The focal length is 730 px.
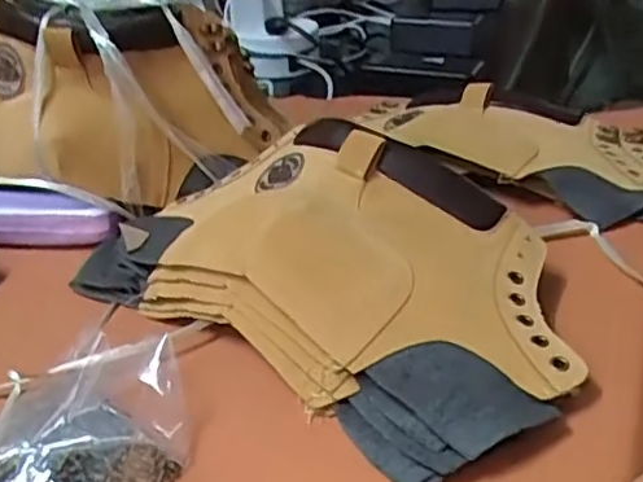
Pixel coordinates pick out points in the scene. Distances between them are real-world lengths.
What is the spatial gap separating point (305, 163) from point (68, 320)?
0.787 ft

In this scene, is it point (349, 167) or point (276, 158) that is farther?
point (276, 158)

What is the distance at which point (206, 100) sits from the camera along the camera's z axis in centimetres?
53.1

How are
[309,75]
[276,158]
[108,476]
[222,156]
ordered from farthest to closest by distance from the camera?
[309,75] → [222,156] → [276,158] → [108,476]

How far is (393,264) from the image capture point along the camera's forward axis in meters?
0.399

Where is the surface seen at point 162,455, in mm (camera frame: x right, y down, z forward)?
(-77, 104, 355)

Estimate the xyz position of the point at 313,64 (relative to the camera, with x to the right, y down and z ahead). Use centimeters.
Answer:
(-1.0, -20.8, 86.1)

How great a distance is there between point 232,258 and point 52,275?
0.697 ft

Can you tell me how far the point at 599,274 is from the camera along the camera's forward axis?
0.453m

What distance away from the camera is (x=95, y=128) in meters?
0.513

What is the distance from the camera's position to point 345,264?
0.393 m

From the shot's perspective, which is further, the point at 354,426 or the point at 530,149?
the point at 530,149

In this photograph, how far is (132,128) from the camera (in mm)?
511

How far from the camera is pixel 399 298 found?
38.8 cm

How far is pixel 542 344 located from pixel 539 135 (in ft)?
0.780

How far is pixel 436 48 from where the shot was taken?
34.93 inches

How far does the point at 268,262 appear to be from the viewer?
39.2 centimetres

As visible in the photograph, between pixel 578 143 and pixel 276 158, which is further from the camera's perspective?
pixel 578 143

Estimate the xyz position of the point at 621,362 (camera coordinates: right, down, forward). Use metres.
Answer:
(0.171, 0.069, 0.418)

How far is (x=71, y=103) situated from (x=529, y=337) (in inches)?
13.66

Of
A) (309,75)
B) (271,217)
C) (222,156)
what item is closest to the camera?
(271,217)

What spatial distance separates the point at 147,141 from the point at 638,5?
126.7cm

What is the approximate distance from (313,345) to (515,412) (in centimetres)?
10.5
